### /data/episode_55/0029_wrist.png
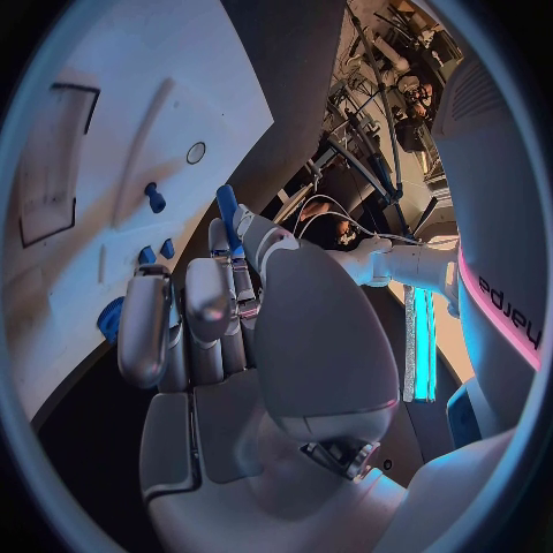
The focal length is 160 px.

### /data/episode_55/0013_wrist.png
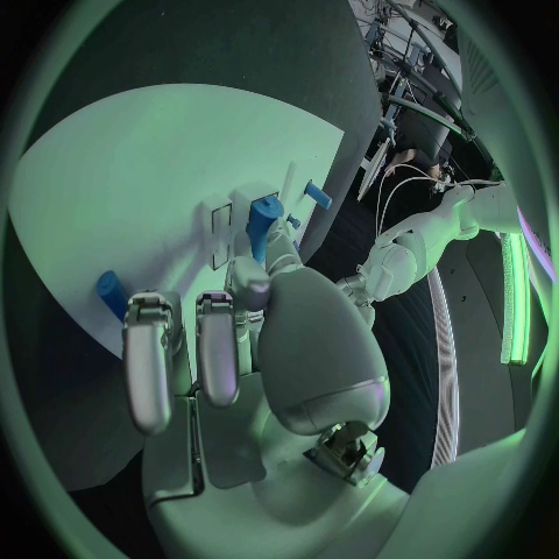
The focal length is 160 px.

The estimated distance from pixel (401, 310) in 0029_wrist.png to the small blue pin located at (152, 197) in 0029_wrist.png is 238.8 cm.
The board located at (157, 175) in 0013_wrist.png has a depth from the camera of 6.7 cm.
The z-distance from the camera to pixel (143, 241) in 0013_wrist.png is 7.9 cm.
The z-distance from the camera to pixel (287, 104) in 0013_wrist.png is 10.8 cm.
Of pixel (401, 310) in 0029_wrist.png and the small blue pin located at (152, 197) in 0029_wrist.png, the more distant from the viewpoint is pixel (401, 310) in 0029_wrist.png.
